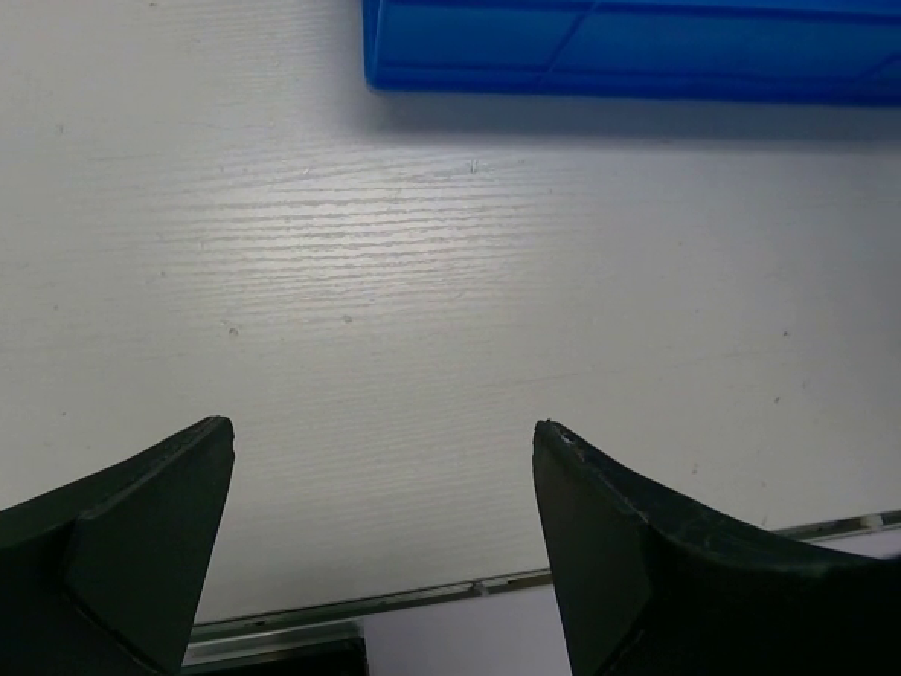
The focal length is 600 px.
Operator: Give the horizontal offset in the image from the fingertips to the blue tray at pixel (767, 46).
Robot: Roughly 16.6 cm right for the blue tray.
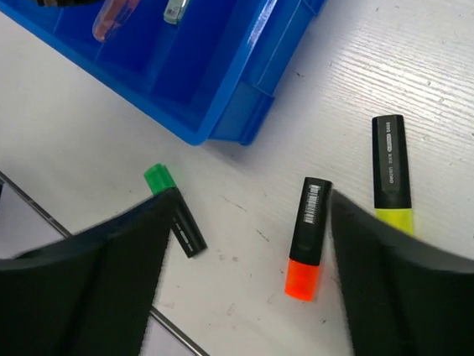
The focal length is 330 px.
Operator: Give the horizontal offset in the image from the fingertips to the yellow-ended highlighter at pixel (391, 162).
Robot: Roughly 10.3 cm right for the yellow-ended highlighter at pixel (391, 162).
